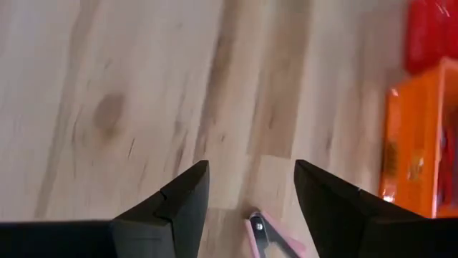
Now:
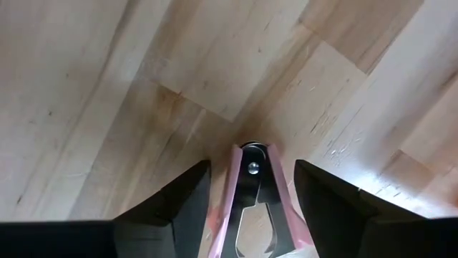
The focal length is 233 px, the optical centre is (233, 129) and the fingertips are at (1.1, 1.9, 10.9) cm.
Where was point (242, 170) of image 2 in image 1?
[254, 229]
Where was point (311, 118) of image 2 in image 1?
[273, 192]
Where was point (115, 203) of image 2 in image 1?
out of view
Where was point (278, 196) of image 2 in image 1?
[278, 236]
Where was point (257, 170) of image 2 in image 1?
[261, 227]
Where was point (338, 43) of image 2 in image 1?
[269, 152]
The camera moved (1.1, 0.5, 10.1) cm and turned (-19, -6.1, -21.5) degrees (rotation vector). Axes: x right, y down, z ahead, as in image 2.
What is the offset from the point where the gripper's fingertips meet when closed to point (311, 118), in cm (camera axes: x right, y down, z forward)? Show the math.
In image 1: (273, 192)
Lens distortion: small
With the camera's turn undone = (273, 192) rotated by (19, 6.1, 21.5) degrees = (285, 130)
Parallax in x = 285 - 311 = -26 px
Pixels from centre = 285 - 233 = 52 px
Depth = (focal length * move right - pixels from centre * move ahead) / parallax = (233 * 1.1 - 52 * 10.1) / (-26) = (256.3 - 525.2) / (-26) = -268.9 / (-26) = 10.3 cm
Right of the camera = (x - centre x) * depth / focal length = (311 - 233) * 10.3 / 233 = 3.4 cm
Down from the camera = (y - centre y) * depth / focal length = (118 - 129) * 10.3 / 233 = -0.5 cm
From the fingertips = (right, down, depth) - fingertips = (3.4, -0.5, 10.3) - (1.1, 1.9, 10.9) = (2.3, -2.4, -0.6) cm
Between the fingers? no
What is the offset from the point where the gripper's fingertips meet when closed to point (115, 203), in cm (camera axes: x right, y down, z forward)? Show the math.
In image 1: out of view, so can't triangulate
Estimated depth ~ 10.6 cm
Right of the camera = (x - centre x) * depth / focal length = (115 - 233) * 10.6 / 233 = -5.4 cm
Down from the camera = (y - centre y) * depth / focal length = (203 - 129) * 10.6 / 233 = 3.4 cm
From the fingertips = (right, down, depth) - fingertips = (-5.4, 3.4, 10.6) - (1.1, 1.9, 10.9) = (-6.5, 1.5, -0.3) cm
Between the fingers? no
